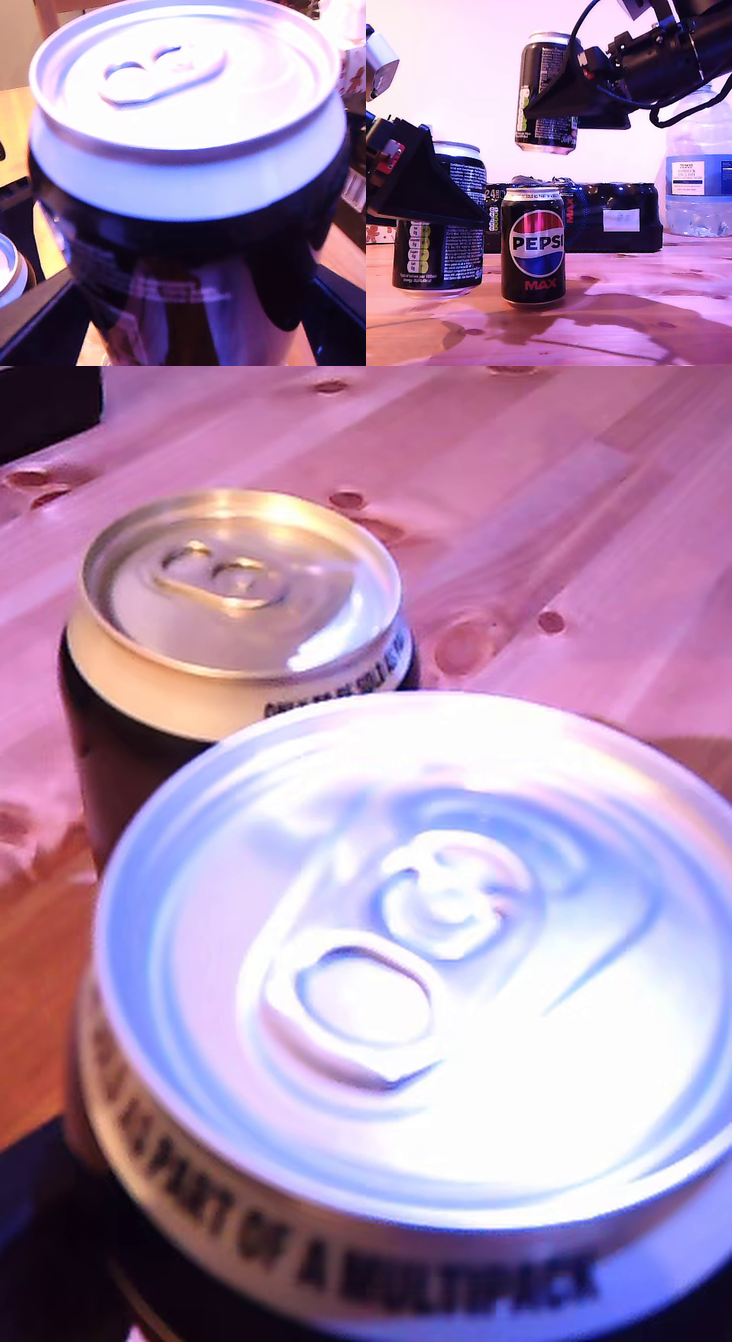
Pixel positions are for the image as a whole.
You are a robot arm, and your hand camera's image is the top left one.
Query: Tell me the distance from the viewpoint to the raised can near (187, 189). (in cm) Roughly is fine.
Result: 6 cm
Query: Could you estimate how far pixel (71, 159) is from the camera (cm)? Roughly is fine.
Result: 6 cm
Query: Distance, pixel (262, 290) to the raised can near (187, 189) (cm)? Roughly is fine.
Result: 3 cm
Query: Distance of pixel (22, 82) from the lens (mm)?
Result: 1819 mm
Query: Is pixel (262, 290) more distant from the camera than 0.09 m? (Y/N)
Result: N
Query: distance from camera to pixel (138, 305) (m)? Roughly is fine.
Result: 0.07 m
